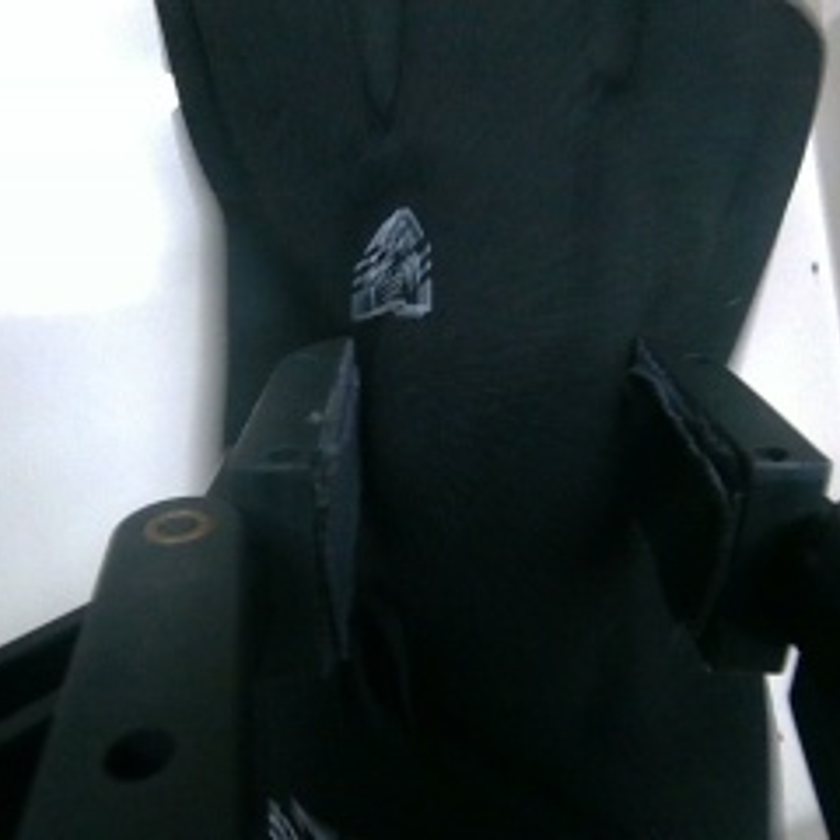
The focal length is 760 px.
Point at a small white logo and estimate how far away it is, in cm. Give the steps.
Location: (393, 285)
Opposite edges: (392, 211), (392, 316)
Size in pixels = 316 - 211 = 105 px
Actual size ≈ 1.6 cm
Depth = focal length · actual size / size in pixels = 760 · 1.6 / 105 = 11.6 cm
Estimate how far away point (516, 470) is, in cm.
10.9
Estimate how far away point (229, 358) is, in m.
0.134
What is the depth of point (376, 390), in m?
0.110
